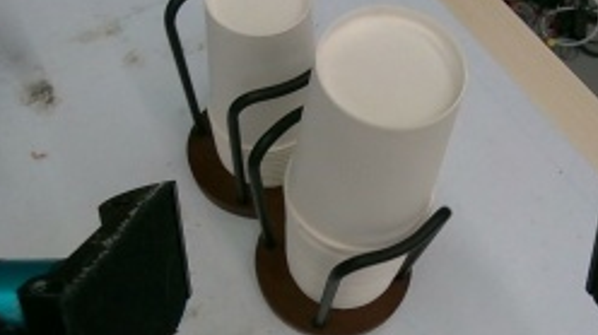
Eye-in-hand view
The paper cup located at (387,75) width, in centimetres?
roughly 5.4 centimetres
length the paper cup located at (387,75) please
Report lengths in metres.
roughly 0.103 metres
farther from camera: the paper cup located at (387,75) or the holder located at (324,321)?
the holder
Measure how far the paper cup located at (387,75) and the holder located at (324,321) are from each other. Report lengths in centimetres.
roughly 18.1 centimetres
